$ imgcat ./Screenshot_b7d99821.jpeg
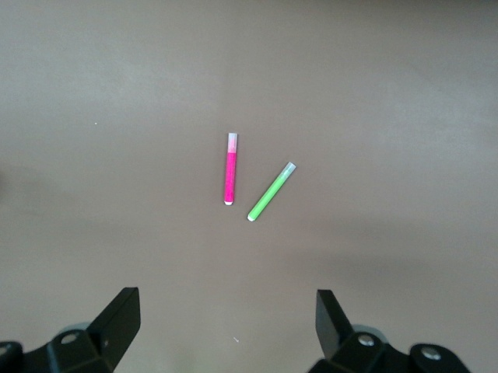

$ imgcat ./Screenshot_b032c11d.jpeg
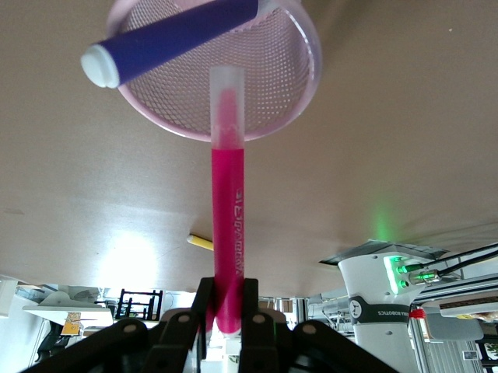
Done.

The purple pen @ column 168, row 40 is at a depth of 116 mm.
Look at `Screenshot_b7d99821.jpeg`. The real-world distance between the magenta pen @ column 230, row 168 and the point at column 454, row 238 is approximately 455 mm.
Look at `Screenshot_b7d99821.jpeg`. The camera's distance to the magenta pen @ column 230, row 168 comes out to 554 mm.
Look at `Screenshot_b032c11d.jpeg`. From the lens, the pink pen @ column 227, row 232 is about 136 mm away.
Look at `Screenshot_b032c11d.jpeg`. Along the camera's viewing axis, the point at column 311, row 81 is 132 mm out.
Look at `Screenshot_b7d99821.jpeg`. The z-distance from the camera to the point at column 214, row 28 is 525 mm.
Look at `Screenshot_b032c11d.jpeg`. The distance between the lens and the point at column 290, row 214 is 504 mm.
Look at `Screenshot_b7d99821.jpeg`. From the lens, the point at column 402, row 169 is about 561 mm away.
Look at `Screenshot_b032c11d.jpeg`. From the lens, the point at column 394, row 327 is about 608 mm away.
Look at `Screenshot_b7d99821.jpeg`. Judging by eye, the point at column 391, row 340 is 615 mm from the camera.
